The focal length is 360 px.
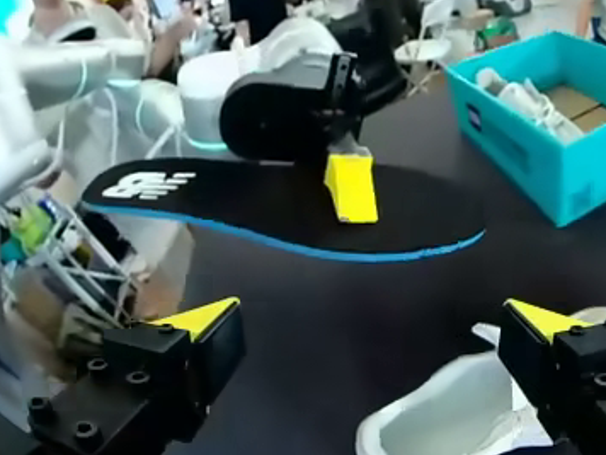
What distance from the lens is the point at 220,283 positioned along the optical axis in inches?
26.21

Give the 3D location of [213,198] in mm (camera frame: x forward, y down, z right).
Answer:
(204, -16, -52)

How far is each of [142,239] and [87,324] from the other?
1149 mm

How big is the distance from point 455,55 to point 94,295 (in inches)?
117.06

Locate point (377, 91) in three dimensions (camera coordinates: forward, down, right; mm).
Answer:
(1771, -720, 381)

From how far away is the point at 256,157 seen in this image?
11.16 inches

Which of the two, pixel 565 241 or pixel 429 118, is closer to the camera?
pixel 565 241

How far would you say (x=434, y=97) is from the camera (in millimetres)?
831

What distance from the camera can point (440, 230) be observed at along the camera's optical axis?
0.634ft

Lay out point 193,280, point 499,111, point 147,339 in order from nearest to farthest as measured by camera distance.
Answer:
point 147,339
point 499,111
point 193,280

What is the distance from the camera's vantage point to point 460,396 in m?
0.264

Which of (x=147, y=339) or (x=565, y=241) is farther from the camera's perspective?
(x=565, y=241)

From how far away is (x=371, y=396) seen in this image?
38.7cm

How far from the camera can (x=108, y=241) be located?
7.990 feet

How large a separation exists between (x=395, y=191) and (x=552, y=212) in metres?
0.334

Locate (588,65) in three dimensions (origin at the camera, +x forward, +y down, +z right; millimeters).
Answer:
(493, -313, 563)

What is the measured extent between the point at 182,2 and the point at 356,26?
1.738 metres

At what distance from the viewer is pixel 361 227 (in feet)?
0.623

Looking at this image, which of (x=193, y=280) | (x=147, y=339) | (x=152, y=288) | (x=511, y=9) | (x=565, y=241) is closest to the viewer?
(x=147, y=339)

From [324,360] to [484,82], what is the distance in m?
0.549

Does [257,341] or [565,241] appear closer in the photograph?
[565,241]

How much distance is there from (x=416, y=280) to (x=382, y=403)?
181 mm

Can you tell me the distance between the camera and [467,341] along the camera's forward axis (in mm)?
378
